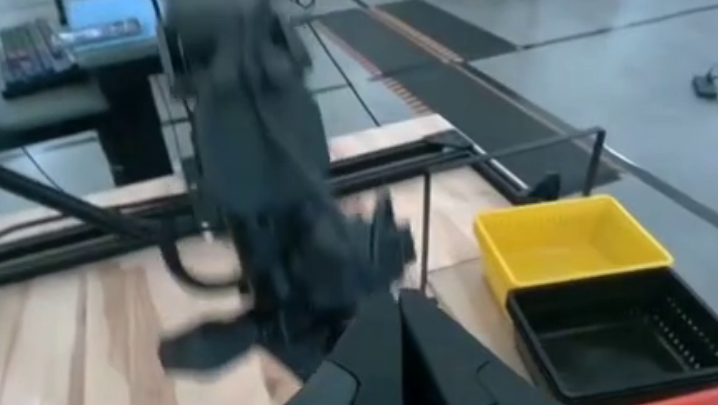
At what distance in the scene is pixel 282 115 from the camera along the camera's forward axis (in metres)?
0.266

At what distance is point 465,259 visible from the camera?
68.8cm

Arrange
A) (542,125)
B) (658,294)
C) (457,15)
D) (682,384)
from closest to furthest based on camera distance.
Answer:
1. (682,384)
2. (658,294)
3. (542,125)
4. (457,15)

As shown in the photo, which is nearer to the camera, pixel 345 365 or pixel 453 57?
pixel 345 365

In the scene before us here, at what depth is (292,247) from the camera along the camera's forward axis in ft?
0.990

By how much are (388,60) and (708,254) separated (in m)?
2.254

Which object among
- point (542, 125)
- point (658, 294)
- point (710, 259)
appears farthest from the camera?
point (542, 125)

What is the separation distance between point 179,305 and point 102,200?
0.986 feet

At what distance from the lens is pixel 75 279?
0.697 metres

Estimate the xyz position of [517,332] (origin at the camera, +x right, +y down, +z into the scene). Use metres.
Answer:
(0.140, 0.115, 0.481)

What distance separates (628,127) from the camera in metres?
2.730

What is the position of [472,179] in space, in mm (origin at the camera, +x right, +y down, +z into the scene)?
(172, -35, 839)

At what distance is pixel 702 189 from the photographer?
225.9 centimetres

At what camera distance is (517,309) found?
478 millimetres

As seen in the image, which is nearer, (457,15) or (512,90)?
(512,90)

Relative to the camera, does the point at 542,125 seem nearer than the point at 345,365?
No

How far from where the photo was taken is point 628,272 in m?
0.501

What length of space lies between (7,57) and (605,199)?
1309 millimetres

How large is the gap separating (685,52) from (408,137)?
10.676 ft

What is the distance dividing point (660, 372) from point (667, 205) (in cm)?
197.8

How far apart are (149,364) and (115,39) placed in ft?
2.481

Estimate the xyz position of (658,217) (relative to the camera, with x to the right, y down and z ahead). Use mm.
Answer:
(1158, 59, 2131)

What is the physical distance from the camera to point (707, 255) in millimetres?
1934
